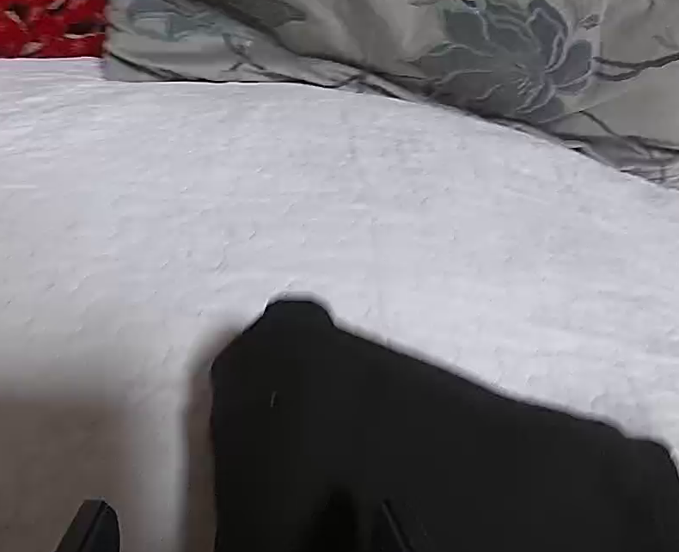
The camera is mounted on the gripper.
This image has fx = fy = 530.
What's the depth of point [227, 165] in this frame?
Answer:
312 mm.
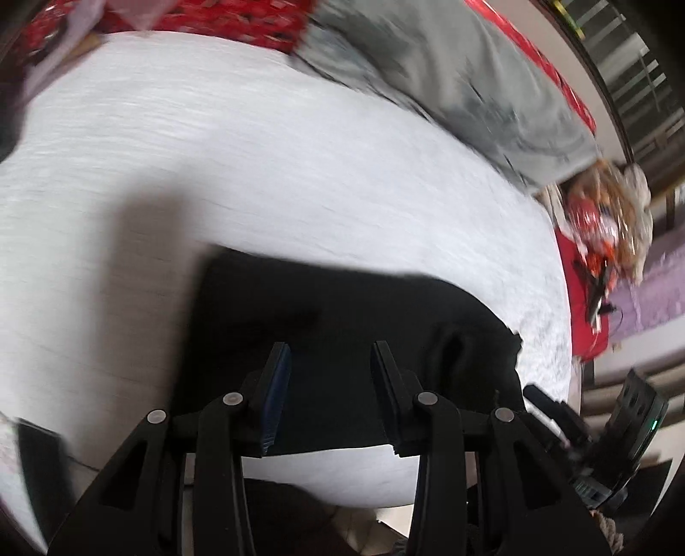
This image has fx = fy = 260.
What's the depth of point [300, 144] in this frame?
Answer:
244 mm.
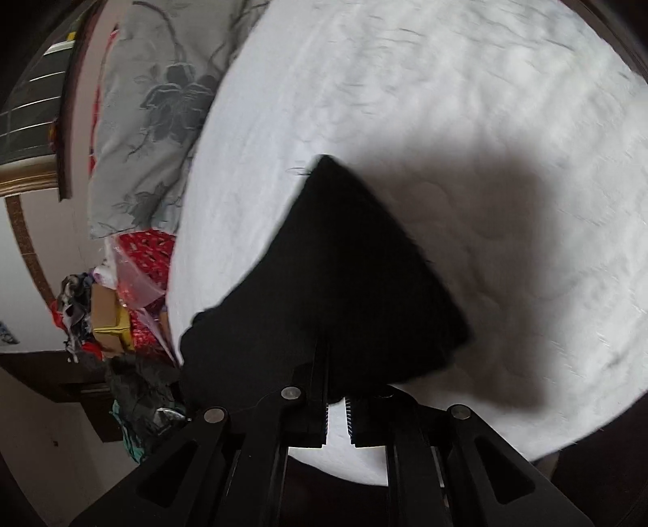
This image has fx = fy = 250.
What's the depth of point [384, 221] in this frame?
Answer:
109 mm.
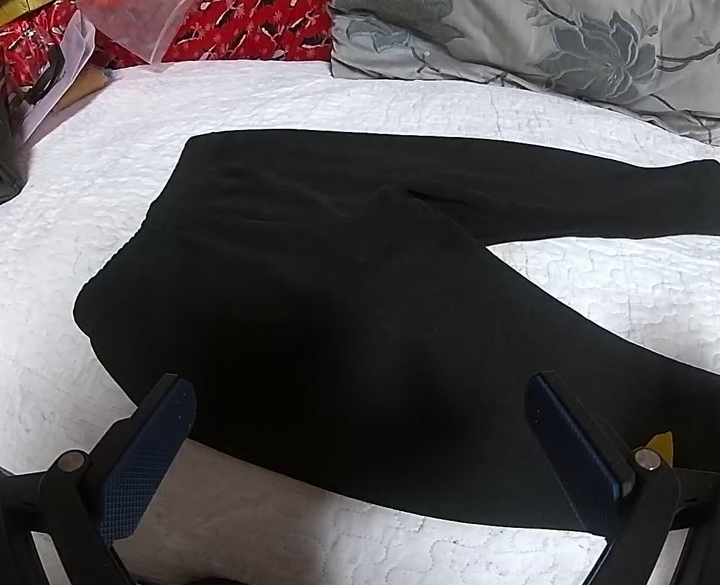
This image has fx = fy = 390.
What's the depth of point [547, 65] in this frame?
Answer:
392 mm.
